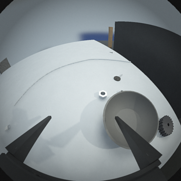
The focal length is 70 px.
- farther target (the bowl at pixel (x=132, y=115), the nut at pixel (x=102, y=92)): the nut
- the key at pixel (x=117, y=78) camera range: 22.9 cm
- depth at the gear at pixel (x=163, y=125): 9.5 cm
